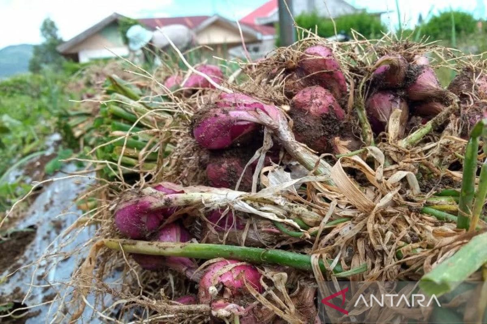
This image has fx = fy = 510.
[request] How wide is the red onion at 227,120 from the gripper's point of view? (Unit: centimeters) Digits only.
[reply] 2.5
[request] For this image, determine the depth of the green onion stalk at 228,254. (Unit: centimeters) Digits only.
[reply] 26.4
[request] How long is the red onion at 227,120 from one end to the other? (Unit: centimeters) Digits only.
[reply] 4.5
[request] What's the range from the camera to the red onion at 227,120? (Unit: centimeters) Digits only.
[reply] 27.0
